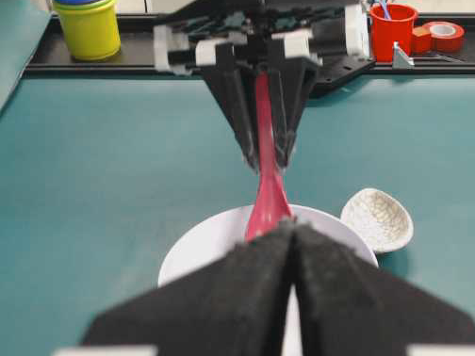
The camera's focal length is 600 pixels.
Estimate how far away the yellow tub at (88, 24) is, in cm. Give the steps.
Real size ≈ 7.3 cm
Edge pixels: (62, 28), (118, 28)
Apparent size = 118 - 62 = 56 px
Depth = focal length * real size / apparent size = 600 * 7.3 / 56 = 78.2 cm
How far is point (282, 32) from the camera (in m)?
0.314
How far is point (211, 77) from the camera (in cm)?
31.7
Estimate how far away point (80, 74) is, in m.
0.788
